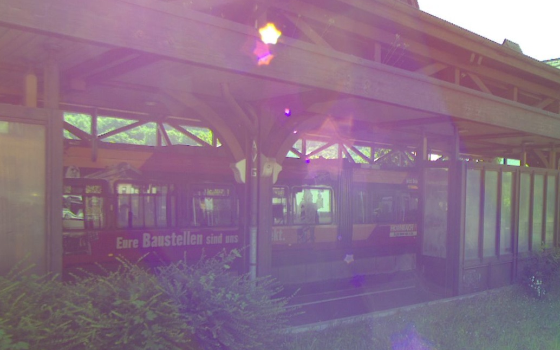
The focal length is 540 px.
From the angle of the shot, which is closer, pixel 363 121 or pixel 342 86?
pixel 342 86

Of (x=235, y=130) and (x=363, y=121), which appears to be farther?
(x=363, y=121)

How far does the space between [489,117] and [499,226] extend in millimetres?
2235

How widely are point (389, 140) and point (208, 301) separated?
17.2 ft

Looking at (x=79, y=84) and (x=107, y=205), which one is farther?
(x=107, y=205)

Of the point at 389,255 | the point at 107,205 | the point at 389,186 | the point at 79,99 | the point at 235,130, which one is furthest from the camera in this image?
the point at 389,186

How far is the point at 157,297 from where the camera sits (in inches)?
480

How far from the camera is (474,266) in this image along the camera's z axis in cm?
877

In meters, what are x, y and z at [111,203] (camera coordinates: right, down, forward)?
(-4.31, 0.72, 14.29)

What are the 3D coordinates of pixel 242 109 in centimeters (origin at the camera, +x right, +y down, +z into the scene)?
(-45, -78, 677)

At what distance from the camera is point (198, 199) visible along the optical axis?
60.4ft

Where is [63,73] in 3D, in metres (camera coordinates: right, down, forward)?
(-2.27, -1.02, 5.97)

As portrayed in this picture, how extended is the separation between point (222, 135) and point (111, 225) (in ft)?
26.0

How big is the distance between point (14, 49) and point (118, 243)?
32.0 feet

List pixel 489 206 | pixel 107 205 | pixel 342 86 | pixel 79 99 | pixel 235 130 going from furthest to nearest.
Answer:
1. pixel 107 205
2. pixel 489 206
3. pixel 235 130
4. pixel 79 99
5. pixel 342 86

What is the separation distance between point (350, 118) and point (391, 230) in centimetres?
1263

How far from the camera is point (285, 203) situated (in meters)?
18.1

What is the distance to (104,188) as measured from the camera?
46.5ft

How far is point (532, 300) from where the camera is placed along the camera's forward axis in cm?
776

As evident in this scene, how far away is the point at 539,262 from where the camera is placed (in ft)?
27.7

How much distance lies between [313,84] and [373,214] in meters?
15.0

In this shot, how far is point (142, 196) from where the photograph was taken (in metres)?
17.5

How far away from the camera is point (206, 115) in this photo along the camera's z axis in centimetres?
726
